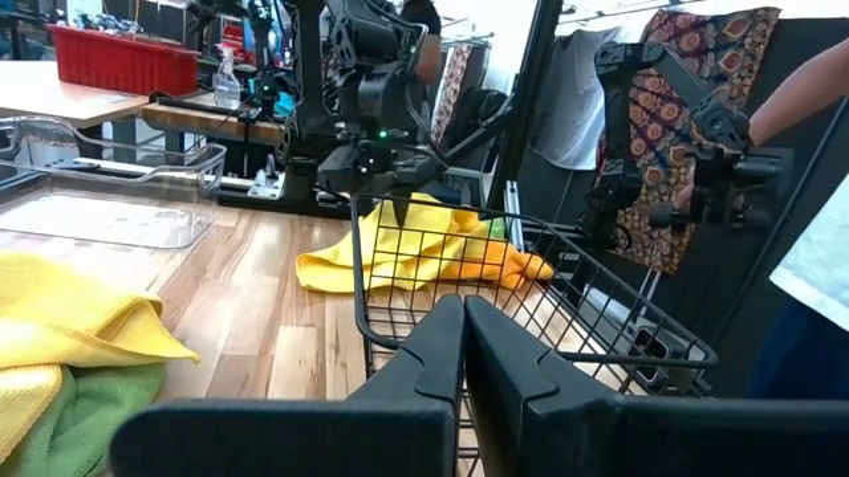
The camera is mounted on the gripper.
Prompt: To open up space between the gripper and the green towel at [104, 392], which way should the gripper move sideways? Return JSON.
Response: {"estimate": "right"}

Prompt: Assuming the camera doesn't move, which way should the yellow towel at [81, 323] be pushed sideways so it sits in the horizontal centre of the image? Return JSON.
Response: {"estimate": "right"}

